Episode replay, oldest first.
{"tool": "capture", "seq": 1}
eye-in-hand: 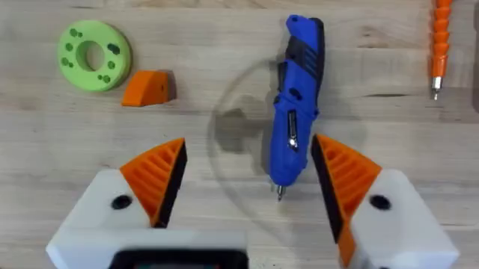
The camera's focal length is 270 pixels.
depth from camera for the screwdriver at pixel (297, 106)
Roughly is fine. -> In this image, the depth of the screwdriver at pixel (297, 106) is roughly 0.32 m.
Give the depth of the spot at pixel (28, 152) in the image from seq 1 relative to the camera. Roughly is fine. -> The spot at pixel (28, 152) in the image from seq 1 sits 0.39 m from the camera.
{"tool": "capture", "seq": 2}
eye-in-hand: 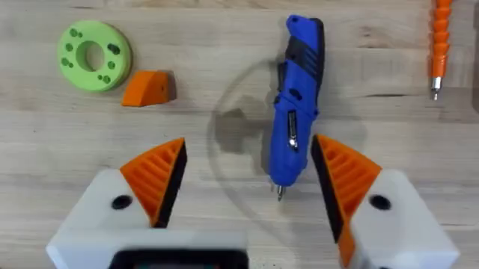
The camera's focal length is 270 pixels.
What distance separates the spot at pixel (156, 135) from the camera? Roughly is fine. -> From the viewpoint of this photo, the spot at pixel (156, 135) is 0.38 m away.
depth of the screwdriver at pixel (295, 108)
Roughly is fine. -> From the viewpoint of this photo, the screwdriver at pixel (295, 108) is 0.32 m away.
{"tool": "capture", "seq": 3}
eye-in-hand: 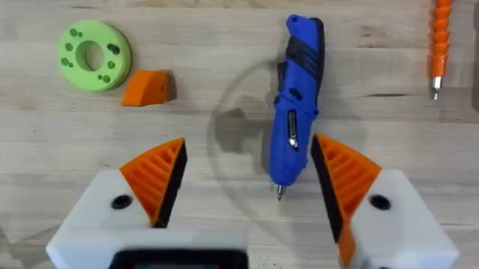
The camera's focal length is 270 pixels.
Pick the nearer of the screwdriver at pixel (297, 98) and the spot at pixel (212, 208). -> Checking the screwdriver at pixel (297, 98) against the spot at pixel (212, 208), the one with less depth is the screwdriver at pixel (297, 98).
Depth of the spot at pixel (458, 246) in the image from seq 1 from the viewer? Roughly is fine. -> The estimated depth of the spot at pixel (458, 246) in the image from seq 1 from the camera is 0.38 m.
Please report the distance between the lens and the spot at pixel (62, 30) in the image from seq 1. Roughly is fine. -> The spot at pixel (62, 30) in the image from seq 1 appears at a camera distance of 0.36 m.
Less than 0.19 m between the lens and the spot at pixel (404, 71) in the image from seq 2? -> No
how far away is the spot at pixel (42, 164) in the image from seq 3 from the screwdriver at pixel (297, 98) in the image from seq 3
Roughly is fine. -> The screwdriver at pixel (297, 98) in the image from seq 3 and the spot at pixel (42, 164) in the image from seq 3 sit about 0.37 m from each other.
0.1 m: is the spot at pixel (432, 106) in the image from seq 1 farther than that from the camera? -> Yes
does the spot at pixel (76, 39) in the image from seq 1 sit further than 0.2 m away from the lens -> Yes
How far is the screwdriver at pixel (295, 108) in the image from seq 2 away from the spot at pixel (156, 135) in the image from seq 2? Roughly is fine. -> The distance from the screwdriver at pixel (295, 108) in the image from seq 2 to the spot at pixel (156, 135) in the image from seq 2 is 0.19 m.
